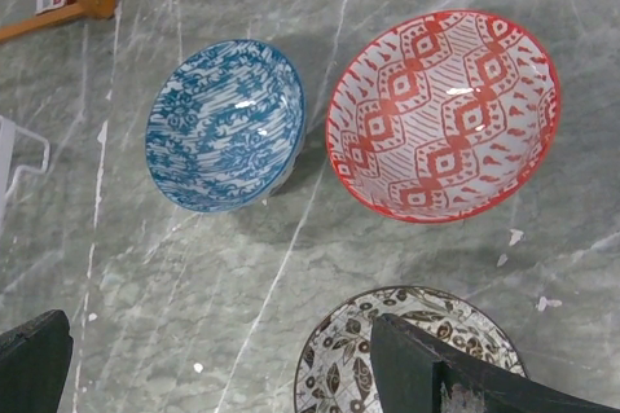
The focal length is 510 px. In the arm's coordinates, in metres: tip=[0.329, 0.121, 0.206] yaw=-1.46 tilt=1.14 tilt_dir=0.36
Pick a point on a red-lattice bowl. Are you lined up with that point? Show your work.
Red-lattice bowl: at (443, 118)
Where the gripper would land, going straight down: (380, 340)
Error right in the picture ~ 0.048 m
Error up in the picture ~ 0.134 m
Picture right, in the arm's axes = (cos(yaw), sin(yaw)) = (cos(-1.46), sin(-1.46)) = (0.111, -0.994)
Picture up, in the arm's axes = (-sin(yaw), cos(yaw)) = (0.994, 0.111)
Move = error right * picture right + error up * picture up = 0.048 * (0.111, -0.994) + 0.134 * (0.994, 0.111) = (0.139, -0.033) m
New position = tip + move = (0.329, 0.121) + (0.139, -0.033) = (0.468, 0.088) m
Length of the move = sqrt(0.139**2 + (-0.033)**2) = 0.143 m
Lined up (within 0.02 m)? 0.143 >= 0.02, so no
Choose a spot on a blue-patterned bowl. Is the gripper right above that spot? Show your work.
Blue-patterned bowl: at (224, 131)
Where the gripper would land, going straight down: (380, 340)
Error right in the picture ~ -0.104 m
Error up in the picture ~ 0.156 m
Picture right, in the arm's axes = (cos(yaw), sin(yaw)) = (cos(-1.46), sin(-1.46)) = (0.111, -0.994)
Picture up, in the arm's axes = (-sin(yaw), cos(yaw)) = (0.994, 0.111)
Move = error right * picture right + error up * picture up = -0.104 * (0.111, -0.994) + 0.156 * (0.994, 0.111) = (0.144, 0.121) m
New position = tip + move = (0.329, 0.121) + (0.144, 0.121) = (0.473, 0.242) m
Length of the move = sqrt(0.144**2 + 0.121**2) = 0.188 m
Lined up (within 0.02 m)? 0.188 >= 0.02, so no
